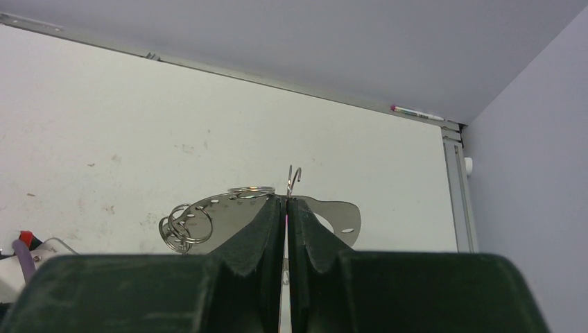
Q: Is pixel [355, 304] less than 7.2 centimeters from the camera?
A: yes
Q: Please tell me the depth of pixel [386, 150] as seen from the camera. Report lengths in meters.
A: 0.625 meters
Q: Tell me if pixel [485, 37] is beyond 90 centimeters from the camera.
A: no
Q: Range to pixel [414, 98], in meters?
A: 0.687 meters
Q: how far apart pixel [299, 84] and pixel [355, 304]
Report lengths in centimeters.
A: 70.3 centimeters
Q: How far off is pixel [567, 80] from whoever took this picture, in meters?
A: 0.479 meters
